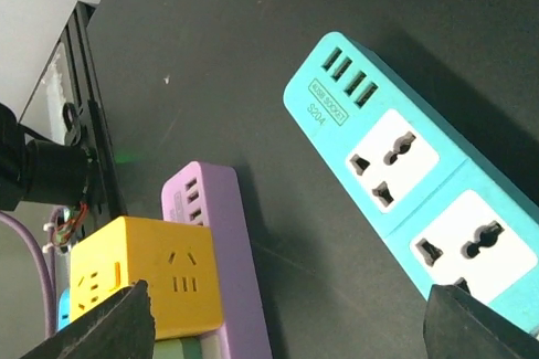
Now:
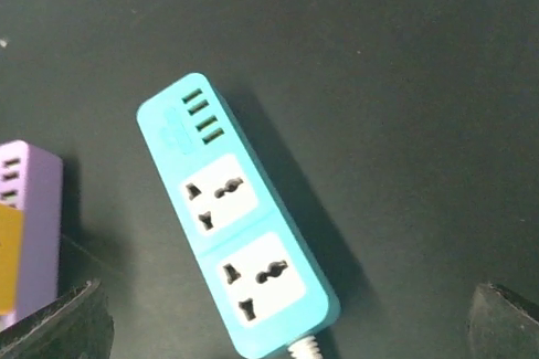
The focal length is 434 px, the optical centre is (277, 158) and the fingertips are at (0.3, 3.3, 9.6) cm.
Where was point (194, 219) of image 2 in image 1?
[370, 195]
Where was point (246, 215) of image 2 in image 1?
[429, 176]
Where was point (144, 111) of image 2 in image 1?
[288, 93]
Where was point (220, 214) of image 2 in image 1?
[398, 183]
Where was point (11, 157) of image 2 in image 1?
[190, 178]
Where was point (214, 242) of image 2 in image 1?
[399, 217]
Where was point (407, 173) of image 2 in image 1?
out of view
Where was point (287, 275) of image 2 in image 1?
[505, 241]
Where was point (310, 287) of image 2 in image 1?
out of view
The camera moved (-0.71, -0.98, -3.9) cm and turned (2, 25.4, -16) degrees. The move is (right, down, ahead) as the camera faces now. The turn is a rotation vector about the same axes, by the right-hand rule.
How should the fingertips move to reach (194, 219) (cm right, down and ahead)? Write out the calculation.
Same point in image 1: (370, 195)
Lens distortion: small
Without the rotation = (370, 195) rotated by (-2, -25.4, 16) degrees = (160, 208)
Parallax in x = 160 - 194 = -34 px
Pixels from centre = 160 - 277 = -117 px
Depth = (focal length * move right - pixels from centre * move ahead) / parallax = (434 * (-0.71) - (-117) * (-3.9)) / (-34) = (-308.14 - 456.3) / (-34) = -764.44 / (-34) = 22.5 cm
Right of the camera = (x - centre x) * depth / focal length = (194 - 277) * 22.5 / 434 = -4.3 cm
Down from the camera = (y - centre y) * depth / focal length = (219 - 158) * 22.5 / 434 = 3.2 cm
Offset = (right, down, depth) - fingertips = (-4.3, 3.2, 22.5) - (0.3, 3.3, 9.6) = (-4.6, -0.1, 12.9) cm
Between the fingers? no
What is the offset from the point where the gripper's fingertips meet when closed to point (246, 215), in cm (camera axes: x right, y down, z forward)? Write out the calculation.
Same point in image 1: (429, 176)
Lens distortion: small
Without the rotation = (429, 176) rotated by (-2, -25.4, 16) degrees = (221, 203)
Parallax in x = 221 - 246 = -25 px
Pixels from centre = 221 - 277 = -56 px
Depth = (focal length * move right - pixels from centre * move ahead) / parallax = (434 * (-0.71) - (-56) * (-3.9)) / (-25) = (-308.14 - 218.4) / (-25) = -526.54 / (-25) = 21.1 cm
Right of the camera = (x - centre x) * depth / focal length = (246 - 277) * 21.1 / 434 = -1.5 cm
Down from the camera = (y - centre y) * depth / focal length = (215 - 158) * 21.1 / 434 = 2.8 cm
Offset = (right, down, depth) - fingertips = (-1.5, 2.8, 21.1) - (0.3, 3.3, 9.6) = (-1.8, -0.5, 11.5) cm
Between the fingers? no
